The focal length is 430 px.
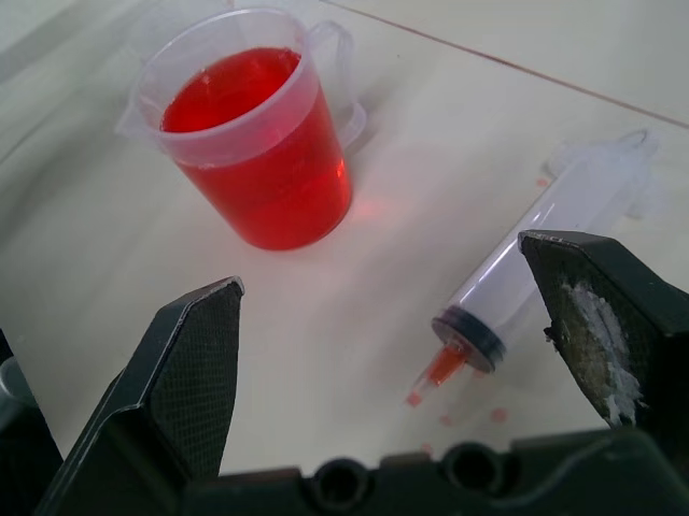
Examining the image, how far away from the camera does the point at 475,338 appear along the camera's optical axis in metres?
0.16

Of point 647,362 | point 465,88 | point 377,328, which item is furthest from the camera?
point 465,88

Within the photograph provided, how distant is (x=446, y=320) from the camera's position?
0.17m

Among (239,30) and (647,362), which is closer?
(647,362)

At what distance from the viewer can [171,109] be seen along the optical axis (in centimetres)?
20.3

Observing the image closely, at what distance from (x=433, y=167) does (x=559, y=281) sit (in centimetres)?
17.3

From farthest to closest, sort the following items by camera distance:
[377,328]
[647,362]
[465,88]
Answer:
[465,88] → [377,328] → [647,362]

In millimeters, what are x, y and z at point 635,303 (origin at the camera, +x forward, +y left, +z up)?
(63, -44, -7)

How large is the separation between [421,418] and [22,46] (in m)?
0.53

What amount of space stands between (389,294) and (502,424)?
77 millimetres

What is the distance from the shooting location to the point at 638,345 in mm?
62

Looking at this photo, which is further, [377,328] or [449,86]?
[449,86]

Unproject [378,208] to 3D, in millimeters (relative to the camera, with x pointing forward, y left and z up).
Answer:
(240, -22, 28)

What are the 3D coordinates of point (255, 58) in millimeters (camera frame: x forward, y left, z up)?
(208, 41, 98)

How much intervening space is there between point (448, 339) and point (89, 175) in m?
0.30

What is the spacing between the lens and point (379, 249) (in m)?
0.23

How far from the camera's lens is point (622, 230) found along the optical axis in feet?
0.66

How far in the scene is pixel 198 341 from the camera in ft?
0.25

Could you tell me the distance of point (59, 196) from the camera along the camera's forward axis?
0.32 m

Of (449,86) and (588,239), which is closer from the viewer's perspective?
(588,239)

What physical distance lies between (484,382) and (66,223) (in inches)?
11.64

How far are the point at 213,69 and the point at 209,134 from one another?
63mm

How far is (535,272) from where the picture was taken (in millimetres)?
96
